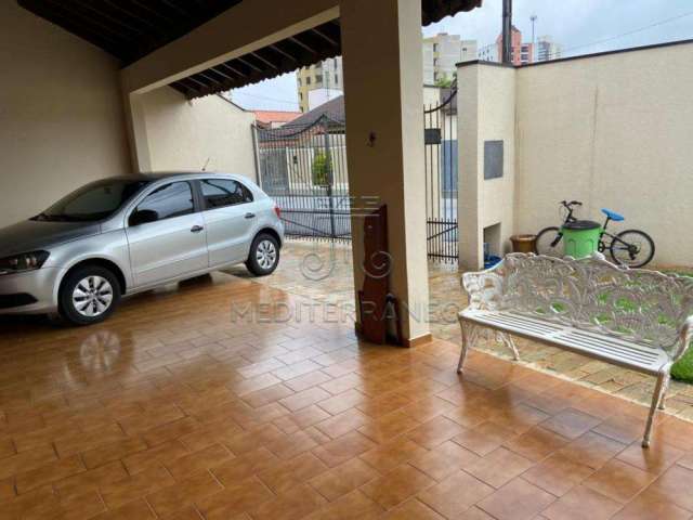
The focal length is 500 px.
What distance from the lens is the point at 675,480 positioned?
2297 millimetres

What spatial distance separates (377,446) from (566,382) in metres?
1.44

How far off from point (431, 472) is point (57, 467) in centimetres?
199

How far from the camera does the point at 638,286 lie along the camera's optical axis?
2.79 meters

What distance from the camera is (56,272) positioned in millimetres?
4773

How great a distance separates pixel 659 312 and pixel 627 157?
5.17 meters

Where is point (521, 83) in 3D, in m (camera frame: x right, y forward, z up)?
(2.65, 7.62, 2.66)

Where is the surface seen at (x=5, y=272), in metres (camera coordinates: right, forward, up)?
(-3.12, 4.61, -0.11)

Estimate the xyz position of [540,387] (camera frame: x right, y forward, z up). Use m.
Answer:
(1.27, 3.28, -0.83)

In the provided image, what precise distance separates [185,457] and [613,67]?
7.23m

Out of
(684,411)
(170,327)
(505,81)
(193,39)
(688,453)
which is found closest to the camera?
(688,453)

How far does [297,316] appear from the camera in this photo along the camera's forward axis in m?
5.05

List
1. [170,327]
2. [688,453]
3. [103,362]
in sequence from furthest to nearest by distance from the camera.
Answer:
1. [170,327]
2. [103,362]
3. [688,453]

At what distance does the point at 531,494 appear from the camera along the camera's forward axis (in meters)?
2.27

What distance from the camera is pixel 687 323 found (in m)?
2.46

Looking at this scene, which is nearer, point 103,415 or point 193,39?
point 103,415

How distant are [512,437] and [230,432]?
5.27 ft

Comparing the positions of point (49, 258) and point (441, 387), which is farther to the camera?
point (49, 258)

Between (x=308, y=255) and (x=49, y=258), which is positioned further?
(x=308, y=255)

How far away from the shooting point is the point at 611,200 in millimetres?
7297

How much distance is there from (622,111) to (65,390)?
7386mm

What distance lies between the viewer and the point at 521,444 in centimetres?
266

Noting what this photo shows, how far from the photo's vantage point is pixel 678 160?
265 inches
